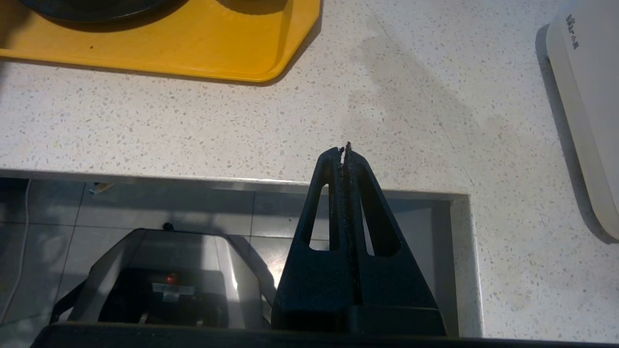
Please estimate how far the tray at <193, 53> lies from the spot at <187, 131>. In centimetres, please. Tell me briefly. Looks like 8.2 cm.
How far does the camera sit from the spot at <593, 79> in centimetres? Tell me briefly. Approximately 25.8 cm.
What distance separates the tray at <193, 53> from the camera in centimetres? Tell me briefly. 30.1 cm or so.
How far from the camera would you say the spot at <187, 131> is in centimetres? Tell me briefly. Roughly 28.1 cm.
Which one is more distant from the lens: the spot at <358, 271> or the spot at <146, 65>? Answer in a sentence. The spot at <146, 65>, it's more distant.
how far away is the spot at <186, 210> from the camera in this shot
In centimetres, please. Tell me briefly. About 113.0 cm from the camera.
Please compute the straight-line distance between the spot at <303, 76> and the spot at <593, 79>. In centimetres, please. Tell me briefly. Around 24.9 cm, point to point.
In this picture, how far from the camera is the spot at <303, 76> in centimetres? Tell me briefly. Close to 29.8 cm.
